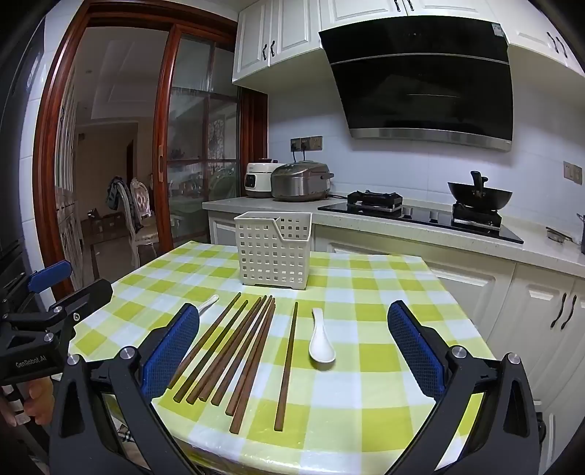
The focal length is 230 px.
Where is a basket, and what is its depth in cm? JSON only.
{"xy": [274, 252], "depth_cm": 44.9}
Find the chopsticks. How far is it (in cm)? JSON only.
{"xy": [233, 345], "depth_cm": 29.5}
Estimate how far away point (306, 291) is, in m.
0.46
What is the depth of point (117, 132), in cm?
347.8
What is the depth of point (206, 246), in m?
0.74
